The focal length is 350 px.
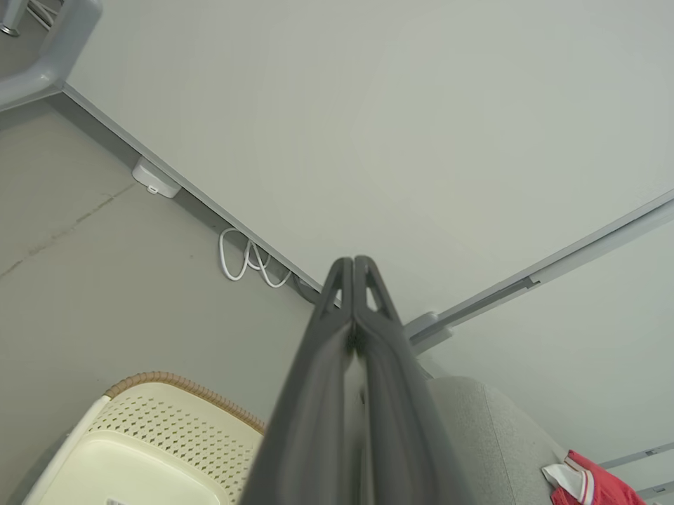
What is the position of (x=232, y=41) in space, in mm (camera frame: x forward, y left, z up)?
(565, 172, 351)

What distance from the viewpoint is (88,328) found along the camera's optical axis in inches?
20.69

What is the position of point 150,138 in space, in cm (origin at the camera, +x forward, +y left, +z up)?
(68.1, 36.1, 22.2)

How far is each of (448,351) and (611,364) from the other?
512 millimetres

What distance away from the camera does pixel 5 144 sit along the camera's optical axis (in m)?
0.574

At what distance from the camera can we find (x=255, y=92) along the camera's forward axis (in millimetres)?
612

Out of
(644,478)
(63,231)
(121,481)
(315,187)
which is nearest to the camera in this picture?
(121,481)

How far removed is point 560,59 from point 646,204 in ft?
1.288

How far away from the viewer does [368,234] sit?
0.775 metres

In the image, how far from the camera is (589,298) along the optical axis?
32.72 inches

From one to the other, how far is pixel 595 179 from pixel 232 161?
738 mm

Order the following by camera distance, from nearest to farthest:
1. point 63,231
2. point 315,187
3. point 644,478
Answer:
point 63,231, point 315,187, point 644,478

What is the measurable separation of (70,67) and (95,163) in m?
0.170

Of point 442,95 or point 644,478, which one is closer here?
point 442,95

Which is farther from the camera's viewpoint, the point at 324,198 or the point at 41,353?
the point at 324,198

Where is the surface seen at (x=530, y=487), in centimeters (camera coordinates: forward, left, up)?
(50.1, -29.7, -36.4)

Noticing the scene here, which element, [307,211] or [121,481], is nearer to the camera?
[121,481]

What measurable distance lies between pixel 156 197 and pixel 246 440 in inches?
20.98

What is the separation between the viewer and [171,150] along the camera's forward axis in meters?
0.692

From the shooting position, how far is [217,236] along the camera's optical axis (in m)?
0.823

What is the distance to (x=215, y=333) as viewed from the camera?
681 millimetres

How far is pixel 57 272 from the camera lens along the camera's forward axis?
1.753ft

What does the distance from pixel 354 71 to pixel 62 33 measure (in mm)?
491
